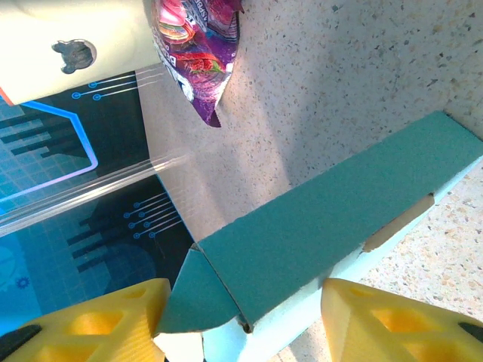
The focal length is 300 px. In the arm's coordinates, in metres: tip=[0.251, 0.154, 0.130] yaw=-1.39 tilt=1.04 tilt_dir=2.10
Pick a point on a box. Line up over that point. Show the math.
Box: at (332, 219)
Where the gripper would land: (247, 293)
Gap right in the picture ≈ 0.001 m
Gap up in the picture ≈ 0.014 m
Picture right, in the arm's axes = (cos(yaw), sin(yaw)) = (cos(-1.39), sin(-1.39)) = (0.180, -0.984)
Picture up, in the arm's axes = (-sin(yaw), cos(yaw)) = (0.984, 0.180)
Move = gap right × picture right + gap up × picture up = 0.001 × (0.180, -0.984) + 0.014 × (0.984, 0.180) = (0.014, 0.002) m
Target = tip + move = (0.251, 0.154) + (0.014, 0.002) = (0.265, 0.156) m
Length of the move = √(0.014² + 0.002²) = 0.014 m
Lined up before moving (within 0.02 m)? 0.014 < 0.02, so yes
